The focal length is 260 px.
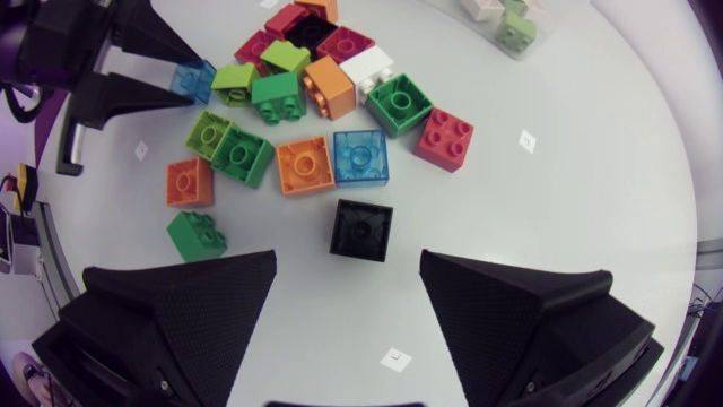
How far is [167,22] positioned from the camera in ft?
0.72

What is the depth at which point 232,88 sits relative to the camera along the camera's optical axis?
0.536 feet

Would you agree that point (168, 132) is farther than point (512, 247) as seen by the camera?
Yes

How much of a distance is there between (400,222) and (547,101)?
0.18 metres

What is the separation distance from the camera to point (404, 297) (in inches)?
6.18

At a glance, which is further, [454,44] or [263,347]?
[454,44]

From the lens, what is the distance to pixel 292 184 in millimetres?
155

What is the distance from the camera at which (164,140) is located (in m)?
0.18

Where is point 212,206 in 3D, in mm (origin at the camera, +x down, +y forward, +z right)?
(12, 173, -103)

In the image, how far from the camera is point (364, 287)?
15.9 centimetres

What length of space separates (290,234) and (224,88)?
0.12 m

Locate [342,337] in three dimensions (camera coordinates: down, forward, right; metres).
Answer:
(0.099, 0.153, -0.006)

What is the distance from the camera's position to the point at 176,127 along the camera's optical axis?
0.19 meters

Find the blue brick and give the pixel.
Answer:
(194, 78)

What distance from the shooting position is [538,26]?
0.13 meters

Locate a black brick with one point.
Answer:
(362, 230)

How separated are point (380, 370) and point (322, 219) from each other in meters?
0.12

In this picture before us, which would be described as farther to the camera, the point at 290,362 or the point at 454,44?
the point at 454,44
